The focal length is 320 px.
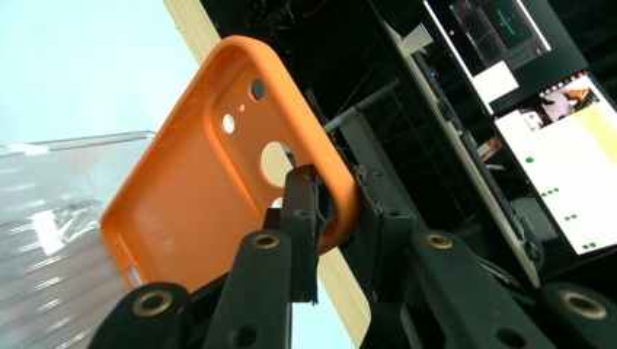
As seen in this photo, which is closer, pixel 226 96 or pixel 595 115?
pixel 226 96

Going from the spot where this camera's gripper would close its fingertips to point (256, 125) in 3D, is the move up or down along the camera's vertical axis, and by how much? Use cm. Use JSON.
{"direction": "up", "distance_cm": 2.4}

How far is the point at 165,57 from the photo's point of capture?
0.295 metres

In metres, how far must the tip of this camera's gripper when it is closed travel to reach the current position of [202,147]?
0.057

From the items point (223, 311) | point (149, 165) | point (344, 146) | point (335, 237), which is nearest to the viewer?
point (223, 311)

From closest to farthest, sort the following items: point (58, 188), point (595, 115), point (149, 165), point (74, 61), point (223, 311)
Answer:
point (223, 311), point (149, 165), point (58, 188), point (74, 61), point (595, 115)

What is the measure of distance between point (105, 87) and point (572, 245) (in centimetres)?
151.4

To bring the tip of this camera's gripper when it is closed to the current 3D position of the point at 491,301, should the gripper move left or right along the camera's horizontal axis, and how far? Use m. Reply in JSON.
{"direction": "right", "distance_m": 0.022}

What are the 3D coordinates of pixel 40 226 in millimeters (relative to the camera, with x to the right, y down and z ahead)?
(-139, 27, 163)

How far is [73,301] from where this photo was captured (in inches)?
6.27

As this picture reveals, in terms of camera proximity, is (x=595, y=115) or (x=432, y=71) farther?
(x=432, y=71)

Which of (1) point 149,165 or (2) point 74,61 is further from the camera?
(2) point 74,61

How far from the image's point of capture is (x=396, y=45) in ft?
3.006

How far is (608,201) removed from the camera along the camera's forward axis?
44.73 inches

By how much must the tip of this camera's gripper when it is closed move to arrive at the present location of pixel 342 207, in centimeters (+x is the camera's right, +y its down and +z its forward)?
(0.1, 0.1, -2.2)

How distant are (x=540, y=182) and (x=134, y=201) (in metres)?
1.469

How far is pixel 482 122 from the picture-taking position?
1.578 metres

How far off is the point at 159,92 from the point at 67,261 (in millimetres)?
157

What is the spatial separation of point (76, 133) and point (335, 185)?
194mm

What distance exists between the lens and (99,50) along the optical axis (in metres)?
0.243

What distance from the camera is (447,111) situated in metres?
1.068

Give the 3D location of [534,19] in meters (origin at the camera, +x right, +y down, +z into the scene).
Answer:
(0.867, -0.592, 1.192)

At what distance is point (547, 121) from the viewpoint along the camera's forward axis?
1.209 m

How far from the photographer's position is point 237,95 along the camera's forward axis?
3.99 inches

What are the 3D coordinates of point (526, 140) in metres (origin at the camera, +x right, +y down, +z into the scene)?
(0.873, -0.138, 1.250)

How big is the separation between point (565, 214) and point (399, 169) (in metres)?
0.724

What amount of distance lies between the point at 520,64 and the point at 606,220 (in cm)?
65.5
